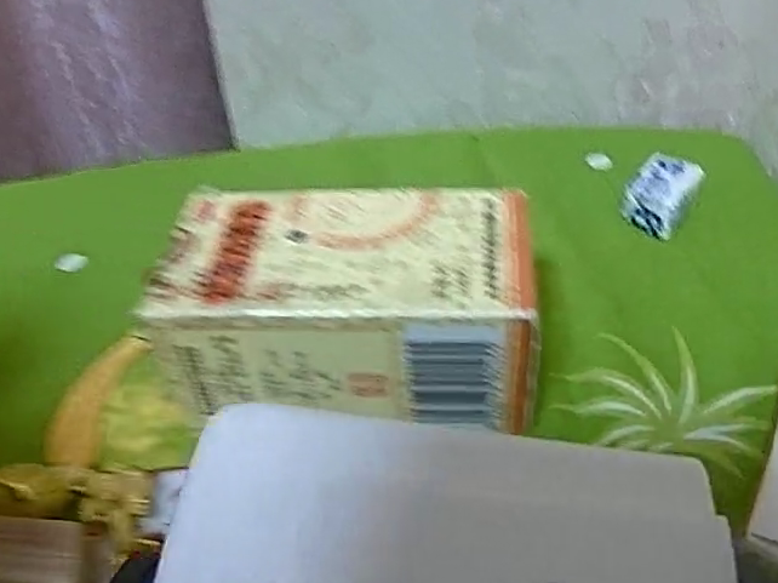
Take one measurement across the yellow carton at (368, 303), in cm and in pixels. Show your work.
Physical size ≈ 9.8 cm
Edge pixels: (144, 293), (536, 312)
Size in pixels = √((536 − 144)² + (312 − 293)²) = 392 px
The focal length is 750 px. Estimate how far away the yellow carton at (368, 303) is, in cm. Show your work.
Distance = focal length × physical size ÷ size in pixels = 750 × 9.8 ÷ 392 = 18.8 cm
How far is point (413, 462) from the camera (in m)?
0.106
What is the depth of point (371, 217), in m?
0.196
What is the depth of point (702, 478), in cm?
10.9
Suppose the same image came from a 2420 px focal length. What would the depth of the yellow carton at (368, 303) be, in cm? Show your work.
Distance = focal length × physical size ÷ size in pixels = 2420 × 9.8 ÷ 392 = 60.5 cm
